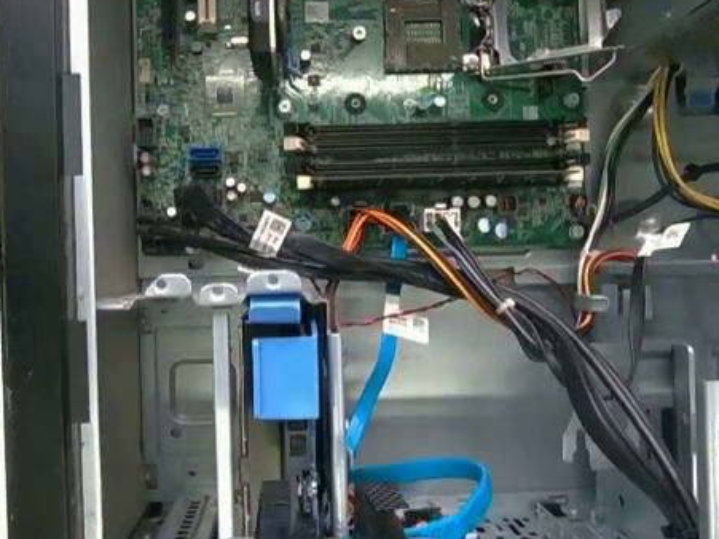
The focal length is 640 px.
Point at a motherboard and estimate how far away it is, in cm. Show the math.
Location: (314, 85)
Edge pixels: (137, 63), (546, 63)
Apparent span = 546 - 137 = 409 px
Real span ≈ 22.1 cm
Distance from the camera = focal length * real span / apparent span = 640 * 22.1 / 409 = 34.6 cm
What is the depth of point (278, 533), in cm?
13.3
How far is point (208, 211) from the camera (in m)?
0.287
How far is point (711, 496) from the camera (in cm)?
19.8
